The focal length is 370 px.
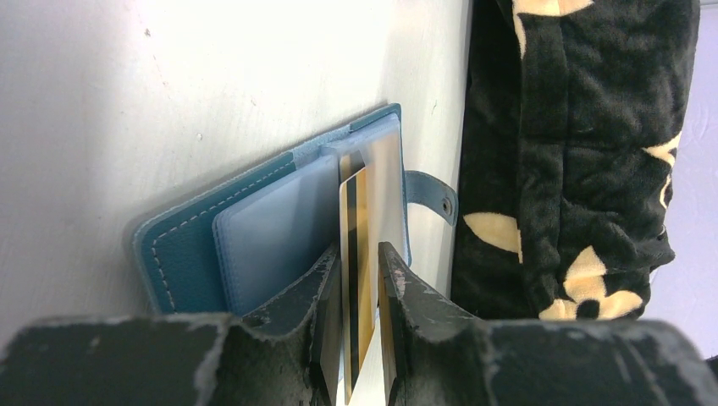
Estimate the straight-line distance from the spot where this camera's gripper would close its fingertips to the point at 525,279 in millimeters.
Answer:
246

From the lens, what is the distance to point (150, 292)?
0.252 feet

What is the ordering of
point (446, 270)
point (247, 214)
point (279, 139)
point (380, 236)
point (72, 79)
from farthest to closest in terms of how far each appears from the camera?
point (446, 270) → point (380, 236) → point (279, 139) → point (247, 214) → point (72, 79)

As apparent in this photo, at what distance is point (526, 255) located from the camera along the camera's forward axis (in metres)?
0.340

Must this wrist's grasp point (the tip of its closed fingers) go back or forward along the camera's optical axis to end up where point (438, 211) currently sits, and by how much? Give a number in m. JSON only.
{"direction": "forward", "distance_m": 0.061}

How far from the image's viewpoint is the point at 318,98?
0.138 meters

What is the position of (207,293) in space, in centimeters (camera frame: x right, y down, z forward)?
(-3.8, 2.1, 8.7)

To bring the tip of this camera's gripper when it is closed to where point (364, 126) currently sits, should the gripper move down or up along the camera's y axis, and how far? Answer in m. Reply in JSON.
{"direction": "up", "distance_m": 0.053}

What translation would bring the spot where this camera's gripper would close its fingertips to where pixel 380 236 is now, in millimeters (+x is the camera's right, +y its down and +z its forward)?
(10, -3, 29)

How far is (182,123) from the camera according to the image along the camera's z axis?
86 millimetres

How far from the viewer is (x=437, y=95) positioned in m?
0.297

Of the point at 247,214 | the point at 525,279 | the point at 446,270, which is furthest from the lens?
the point at 446,270

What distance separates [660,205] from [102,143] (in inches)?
17.97

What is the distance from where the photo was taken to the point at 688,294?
55.5 cm

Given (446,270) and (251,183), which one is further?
(446,270)

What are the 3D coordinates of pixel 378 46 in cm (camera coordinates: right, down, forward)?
(0.7, -8.0, 18.5)

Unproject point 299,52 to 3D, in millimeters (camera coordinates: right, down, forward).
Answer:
(-22, -52, 125)

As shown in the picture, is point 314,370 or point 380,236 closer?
point 314,370

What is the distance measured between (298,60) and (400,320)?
94 mm

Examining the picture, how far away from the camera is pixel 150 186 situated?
8.0 cm

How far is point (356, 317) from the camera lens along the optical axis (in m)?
0.151

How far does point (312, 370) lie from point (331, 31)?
0.125 meters

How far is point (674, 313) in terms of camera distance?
558 mm

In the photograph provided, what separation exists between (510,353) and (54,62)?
0.082 m

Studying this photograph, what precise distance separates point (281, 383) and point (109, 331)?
0.027 m

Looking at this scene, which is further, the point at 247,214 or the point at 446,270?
the point at 446,270

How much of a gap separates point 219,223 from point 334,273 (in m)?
0.039
